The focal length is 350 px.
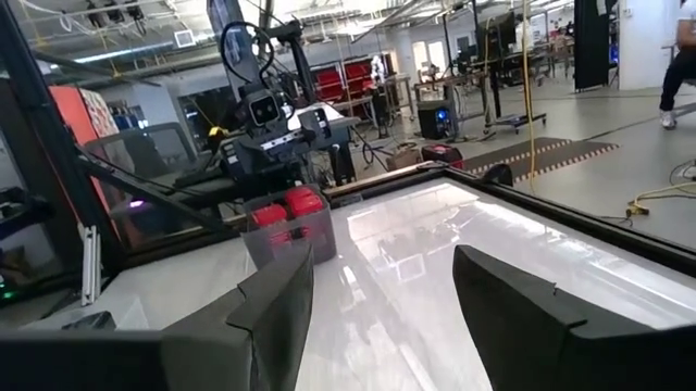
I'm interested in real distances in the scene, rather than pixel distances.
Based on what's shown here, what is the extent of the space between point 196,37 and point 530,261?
4707mm

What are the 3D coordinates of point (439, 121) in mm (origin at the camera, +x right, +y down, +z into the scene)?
(1050, -933, 4255)

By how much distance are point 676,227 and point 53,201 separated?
8.572 feet

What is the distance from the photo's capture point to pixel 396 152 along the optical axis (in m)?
3.859

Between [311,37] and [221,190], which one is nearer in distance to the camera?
[221,190]

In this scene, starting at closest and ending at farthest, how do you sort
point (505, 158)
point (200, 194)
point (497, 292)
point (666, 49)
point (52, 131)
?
point (497, 292), point (52, 131), point (200, 194), point (505, 158), point (666, 49)

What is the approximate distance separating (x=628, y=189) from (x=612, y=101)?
2.679 m

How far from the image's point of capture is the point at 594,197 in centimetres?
237.6

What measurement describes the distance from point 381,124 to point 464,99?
1166 millimetres

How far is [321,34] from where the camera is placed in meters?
4.313

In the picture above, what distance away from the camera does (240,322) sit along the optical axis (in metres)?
0.061

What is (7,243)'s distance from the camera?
0.773 meters

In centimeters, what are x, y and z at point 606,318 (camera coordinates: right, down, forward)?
(4.5, 2.1, 6.2)

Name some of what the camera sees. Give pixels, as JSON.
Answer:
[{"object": "person", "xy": [680, 65]}]

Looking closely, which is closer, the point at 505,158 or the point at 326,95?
the point at 505,158

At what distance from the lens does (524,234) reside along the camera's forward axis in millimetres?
504

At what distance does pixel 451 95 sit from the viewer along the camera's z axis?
4.238 meters

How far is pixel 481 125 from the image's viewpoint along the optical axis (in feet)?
14.947
